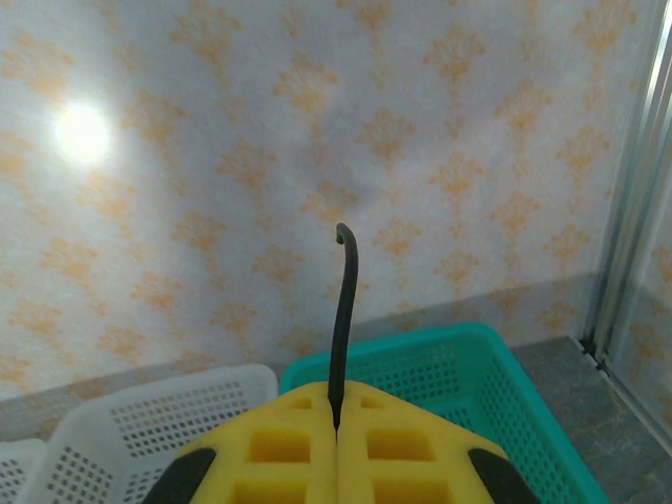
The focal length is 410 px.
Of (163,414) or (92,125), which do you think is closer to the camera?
(92,125)

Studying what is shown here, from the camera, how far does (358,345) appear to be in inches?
19.87

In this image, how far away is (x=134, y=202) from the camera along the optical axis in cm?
41.3

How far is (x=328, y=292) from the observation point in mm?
507

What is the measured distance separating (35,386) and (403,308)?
484 millimetres

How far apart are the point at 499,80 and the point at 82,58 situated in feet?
1.236

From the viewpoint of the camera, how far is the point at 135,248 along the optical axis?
1.444 ft

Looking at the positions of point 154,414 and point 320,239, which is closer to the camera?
point 320,239

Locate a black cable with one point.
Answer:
(341, 316)

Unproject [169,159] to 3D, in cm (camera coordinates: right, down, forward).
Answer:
(-16.5, -8.7, 39.6)

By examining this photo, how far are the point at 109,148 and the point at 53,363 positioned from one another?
0.301 metres

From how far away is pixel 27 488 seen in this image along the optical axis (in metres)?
0.412

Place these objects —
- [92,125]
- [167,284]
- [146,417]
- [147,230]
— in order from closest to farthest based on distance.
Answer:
[92,125]
[147,230]
[167,284]
[146,417]

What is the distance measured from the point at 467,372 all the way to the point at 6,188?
21.23 inches

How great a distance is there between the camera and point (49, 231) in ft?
1.368

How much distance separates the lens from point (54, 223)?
0.413 metres

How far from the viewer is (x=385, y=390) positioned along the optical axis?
518mm

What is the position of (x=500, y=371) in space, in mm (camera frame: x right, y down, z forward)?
(179, 137, 457)
